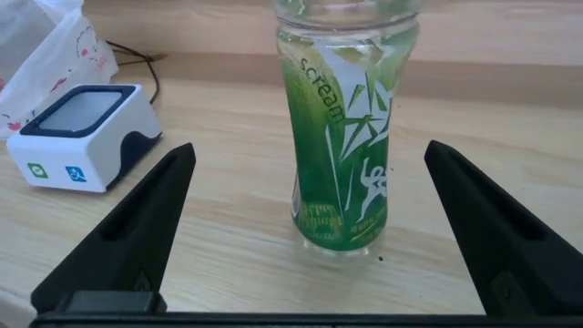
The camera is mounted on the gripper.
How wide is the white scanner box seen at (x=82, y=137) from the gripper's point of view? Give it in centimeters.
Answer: About 14.6 centimeters.
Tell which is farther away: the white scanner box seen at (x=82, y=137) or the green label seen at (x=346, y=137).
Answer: The white scanner box.
